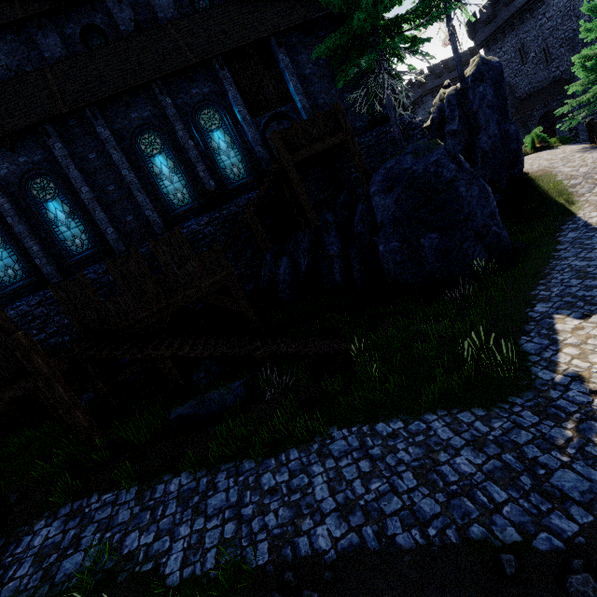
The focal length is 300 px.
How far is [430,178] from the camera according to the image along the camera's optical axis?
11.7 m

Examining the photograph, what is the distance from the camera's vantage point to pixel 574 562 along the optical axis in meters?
3.74

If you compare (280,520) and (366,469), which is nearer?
(280,520)

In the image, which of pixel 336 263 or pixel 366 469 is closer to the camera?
pixel 366 469

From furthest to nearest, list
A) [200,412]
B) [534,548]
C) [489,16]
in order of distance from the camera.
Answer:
[489,16] → [200,412] → [534,548]

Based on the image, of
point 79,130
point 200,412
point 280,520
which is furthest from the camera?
point 79,130

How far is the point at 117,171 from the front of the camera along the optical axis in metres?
13.6

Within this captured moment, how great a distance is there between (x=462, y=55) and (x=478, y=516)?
2348 inches

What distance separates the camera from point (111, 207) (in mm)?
13742

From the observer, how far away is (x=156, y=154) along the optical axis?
1398 cm

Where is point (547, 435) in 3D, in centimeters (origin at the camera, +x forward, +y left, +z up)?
(547, -456, -251)

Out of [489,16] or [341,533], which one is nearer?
[341,533]

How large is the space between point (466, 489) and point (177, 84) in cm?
1789

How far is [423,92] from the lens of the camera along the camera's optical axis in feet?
145

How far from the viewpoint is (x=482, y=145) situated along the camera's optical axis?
15.1 m

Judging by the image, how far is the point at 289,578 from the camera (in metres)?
4.43

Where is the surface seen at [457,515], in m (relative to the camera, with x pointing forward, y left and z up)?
(4.65, -2.48, -3.38)

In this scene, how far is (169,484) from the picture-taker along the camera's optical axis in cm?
707

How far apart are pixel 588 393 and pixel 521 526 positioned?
326cm

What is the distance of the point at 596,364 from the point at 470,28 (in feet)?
146

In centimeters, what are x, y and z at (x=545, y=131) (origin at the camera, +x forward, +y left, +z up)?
(3369, -2784, 1879)

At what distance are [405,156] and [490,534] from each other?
11931 millimetres

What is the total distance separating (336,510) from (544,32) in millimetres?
44879
